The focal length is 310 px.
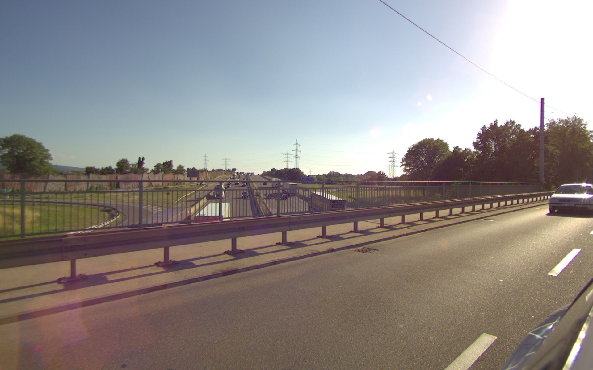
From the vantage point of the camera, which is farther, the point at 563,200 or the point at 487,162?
the point at 487,162

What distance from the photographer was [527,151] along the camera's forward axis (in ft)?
149

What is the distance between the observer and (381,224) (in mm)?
9825

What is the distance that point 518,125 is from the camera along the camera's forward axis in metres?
45.8

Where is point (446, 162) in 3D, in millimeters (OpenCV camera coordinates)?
(39414, -4645, 78678)

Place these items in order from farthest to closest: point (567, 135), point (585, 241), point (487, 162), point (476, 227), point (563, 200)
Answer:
1. point (567, 135)
2. point (487, 162)
3. point (563, 200)
4. point (476, 227)
5. point (585, 241)

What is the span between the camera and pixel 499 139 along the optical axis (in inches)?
1819

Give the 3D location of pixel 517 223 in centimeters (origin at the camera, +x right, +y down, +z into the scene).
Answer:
(810, 144, 1105)

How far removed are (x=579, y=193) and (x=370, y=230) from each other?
13.0m

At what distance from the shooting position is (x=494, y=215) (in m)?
13.7

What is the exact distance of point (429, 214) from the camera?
12.8 metres

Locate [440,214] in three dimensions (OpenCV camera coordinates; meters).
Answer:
(5.94, 1.29, 12.33)

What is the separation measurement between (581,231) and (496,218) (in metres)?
3.61

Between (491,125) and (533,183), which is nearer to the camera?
(533,183)

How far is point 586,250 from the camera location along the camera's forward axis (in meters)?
6.63

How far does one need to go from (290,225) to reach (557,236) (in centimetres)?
733

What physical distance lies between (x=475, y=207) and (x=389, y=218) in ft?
21.0

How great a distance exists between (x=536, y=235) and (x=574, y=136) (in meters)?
86.3

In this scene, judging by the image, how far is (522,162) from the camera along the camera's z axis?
138ft

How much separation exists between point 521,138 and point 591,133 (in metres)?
44.2

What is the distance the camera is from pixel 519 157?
42735 mm

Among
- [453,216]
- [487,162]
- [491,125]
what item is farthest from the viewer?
[491,125]

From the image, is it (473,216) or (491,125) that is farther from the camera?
(491,125)
